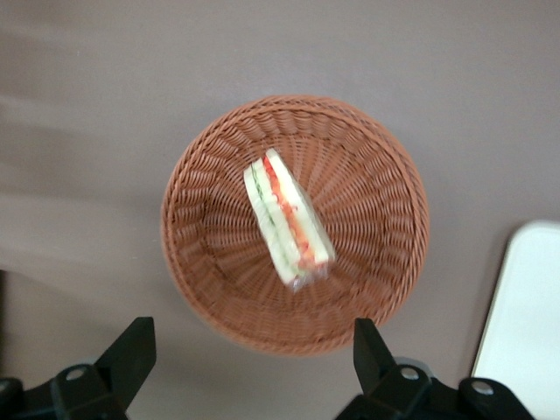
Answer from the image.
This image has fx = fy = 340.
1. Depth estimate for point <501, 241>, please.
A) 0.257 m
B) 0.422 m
B)
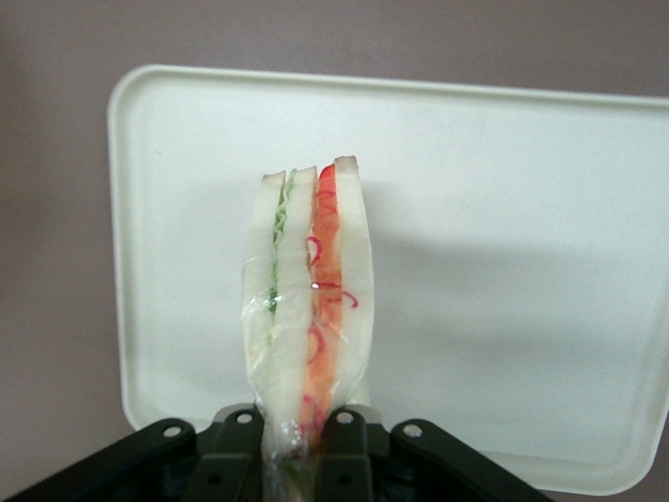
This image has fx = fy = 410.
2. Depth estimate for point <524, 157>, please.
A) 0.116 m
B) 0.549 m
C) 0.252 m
C)
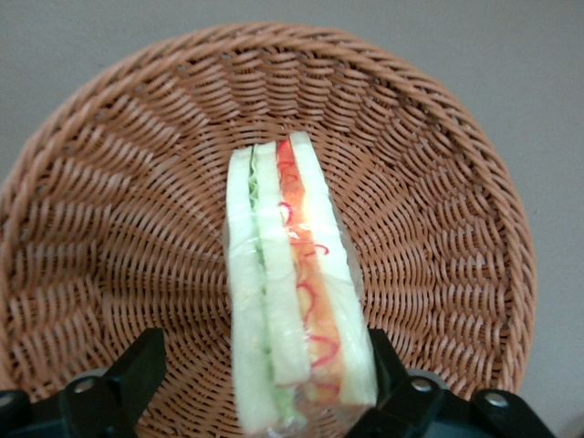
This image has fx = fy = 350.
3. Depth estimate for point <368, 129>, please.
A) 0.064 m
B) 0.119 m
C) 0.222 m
C)
